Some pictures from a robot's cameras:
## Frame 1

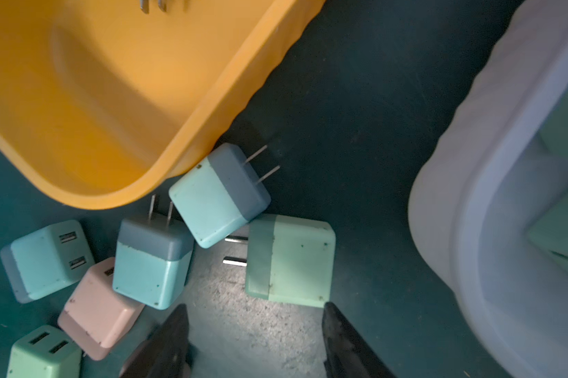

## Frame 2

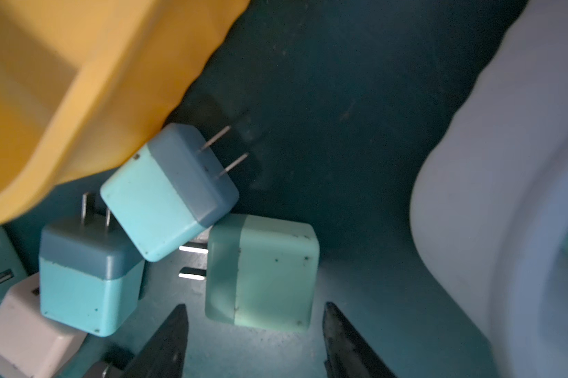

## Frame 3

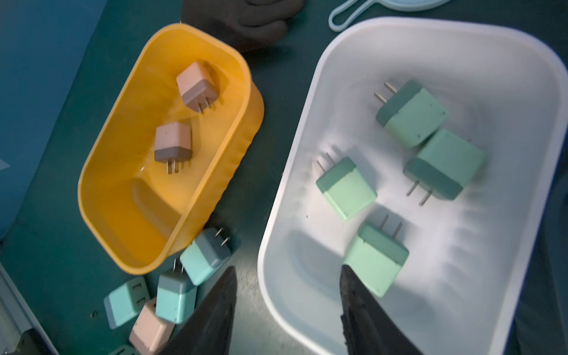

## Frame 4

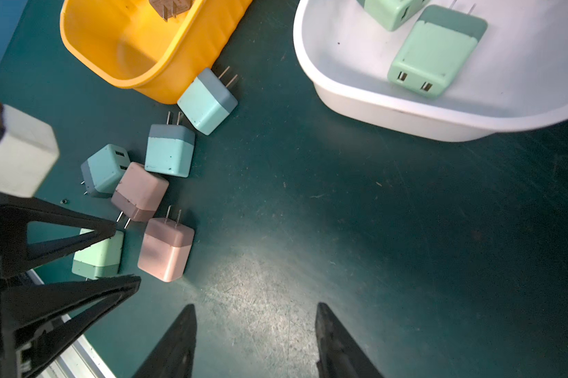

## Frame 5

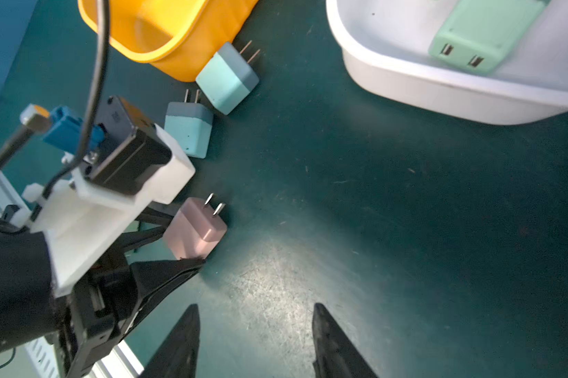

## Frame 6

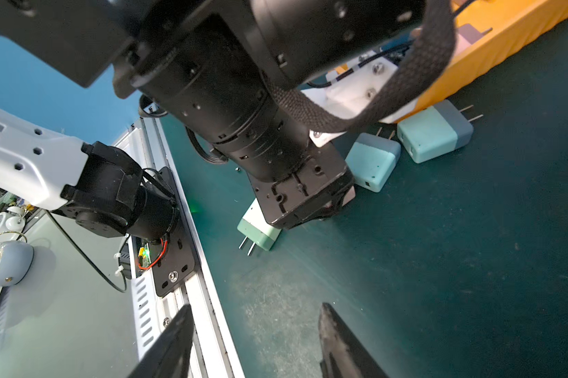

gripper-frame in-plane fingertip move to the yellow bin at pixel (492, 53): 21 cm to the right; 10 cm up
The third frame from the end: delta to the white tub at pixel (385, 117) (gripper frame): 9 cm to the right; 6 cm up; 11 cm forward
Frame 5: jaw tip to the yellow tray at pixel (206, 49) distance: 21 cm
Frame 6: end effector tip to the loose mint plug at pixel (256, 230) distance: 16 cm
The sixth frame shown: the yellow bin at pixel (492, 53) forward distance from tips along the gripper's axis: 17 cm
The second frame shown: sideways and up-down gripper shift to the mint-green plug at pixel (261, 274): 0 cm to the left; 2 cm up
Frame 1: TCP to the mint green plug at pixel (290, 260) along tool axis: 3 cm
